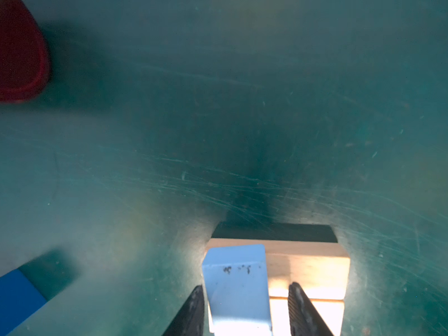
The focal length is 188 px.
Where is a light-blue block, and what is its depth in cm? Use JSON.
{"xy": [237, 287], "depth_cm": 8.3}
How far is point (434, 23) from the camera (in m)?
0.083
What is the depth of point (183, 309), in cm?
7.6
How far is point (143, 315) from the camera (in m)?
0.129
